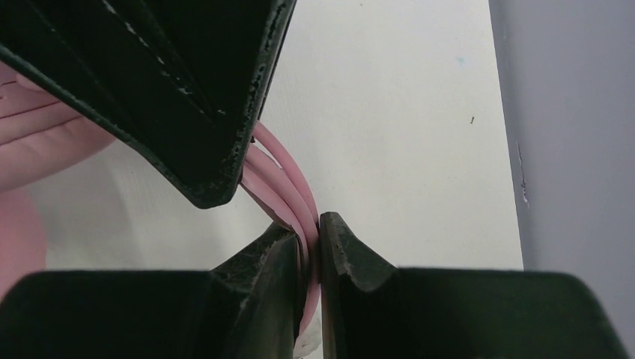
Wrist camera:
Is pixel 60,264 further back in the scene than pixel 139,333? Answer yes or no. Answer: yes
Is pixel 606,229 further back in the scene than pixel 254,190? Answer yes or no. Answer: yes
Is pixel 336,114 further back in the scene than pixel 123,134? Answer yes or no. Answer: yes
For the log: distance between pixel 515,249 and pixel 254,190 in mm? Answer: approx. 544mm
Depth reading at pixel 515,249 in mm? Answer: approx. 516mm
